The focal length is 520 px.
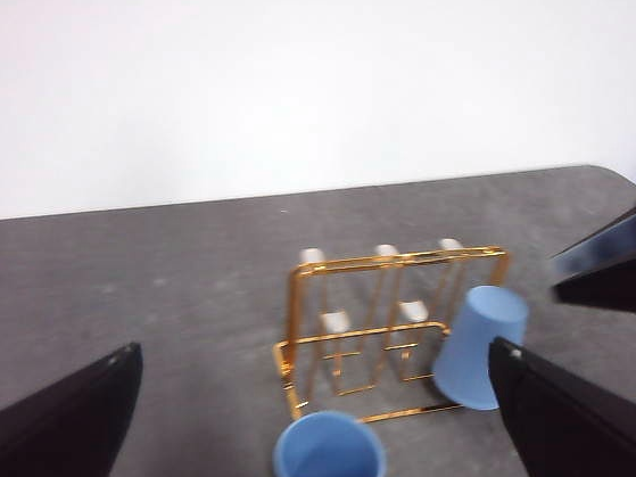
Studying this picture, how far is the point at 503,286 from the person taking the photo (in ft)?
2.49

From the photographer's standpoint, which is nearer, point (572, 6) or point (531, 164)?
point (572, 6)

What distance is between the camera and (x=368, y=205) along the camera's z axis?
90.9cm

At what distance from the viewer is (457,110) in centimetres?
93.2

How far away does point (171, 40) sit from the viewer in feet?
2.35

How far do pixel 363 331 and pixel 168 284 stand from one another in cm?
27.3

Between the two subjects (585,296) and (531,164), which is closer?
(585,296)

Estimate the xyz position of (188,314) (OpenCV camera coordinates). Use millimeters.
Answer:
(-166, 98, 659)

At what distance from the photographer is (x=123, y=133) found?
0.77m

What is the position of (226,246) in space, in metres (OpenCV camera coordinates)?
(-0.138, 0.012, 0.783)

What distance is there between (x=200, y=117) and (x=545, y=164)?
0.71 metres

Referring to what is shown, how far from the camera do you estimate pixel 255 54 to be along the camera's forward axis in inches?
29.99

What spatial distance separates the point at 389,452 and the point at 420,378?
0.11 metres

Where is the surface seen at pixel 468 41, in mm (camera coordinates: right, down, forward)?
(244, -320, 854)

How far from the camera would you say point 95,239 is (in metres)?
0.77

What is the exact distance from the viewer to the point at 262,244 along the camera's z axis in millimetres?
796

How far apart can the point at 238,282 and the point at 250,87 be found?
0.30 meters

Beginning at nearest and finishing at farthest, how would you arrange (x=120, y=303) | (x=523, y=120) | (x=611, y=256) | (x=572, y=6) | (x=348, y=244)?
(x=611, y=256), (x=120, y=303), (x=348, y=244), (x=572, y=6), (x=523, y=120)

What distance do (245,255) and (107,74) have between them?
1.023 feet

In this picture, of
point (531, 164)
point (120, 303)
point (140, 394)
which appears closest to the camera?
point (140, 394)

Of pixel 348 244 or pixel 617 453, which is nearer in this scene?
pixel 617 453

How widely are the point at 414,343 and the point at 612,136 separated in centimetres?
74.9

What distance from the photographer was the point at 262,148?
858 millimetres
